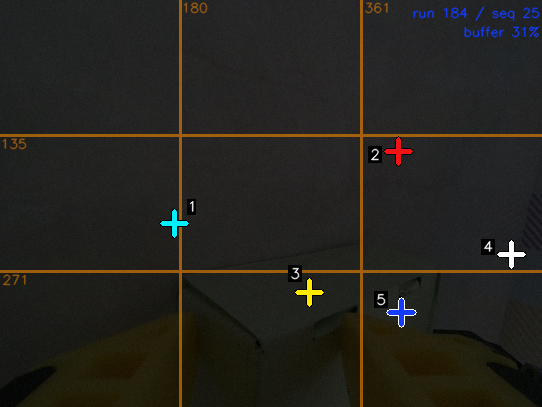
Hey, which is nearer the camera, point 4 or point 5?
Point 5

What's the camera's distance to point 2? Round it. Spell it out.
Eighteen centimetres

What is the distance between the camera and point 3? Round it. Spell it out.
Ten centimetres

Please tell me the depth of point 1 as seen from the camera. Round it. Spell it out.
Ten centimetres

